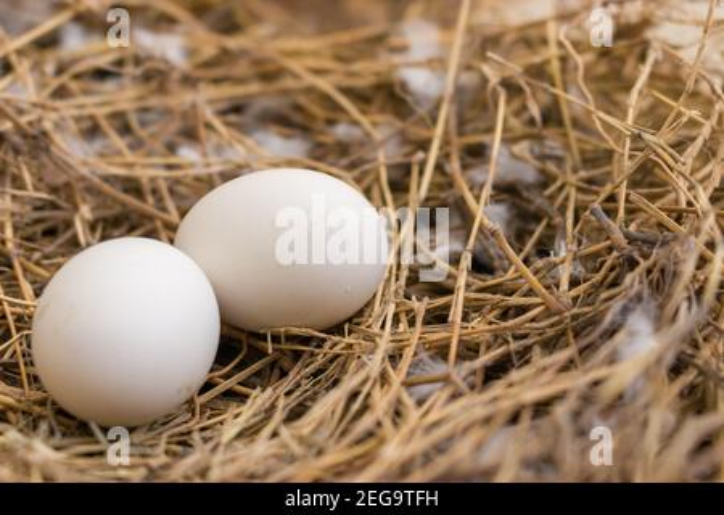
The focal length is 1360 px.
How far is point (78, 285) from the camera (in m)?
0.323
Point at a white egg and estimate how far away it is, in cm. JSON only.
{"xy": [287, 248], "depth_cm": 33.9}
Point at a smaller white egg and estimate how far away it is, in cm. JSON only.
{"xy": [126, 332], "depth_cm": 31.8}
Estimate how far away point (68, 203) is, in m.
0.404
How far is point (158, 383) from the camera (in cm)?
32.2
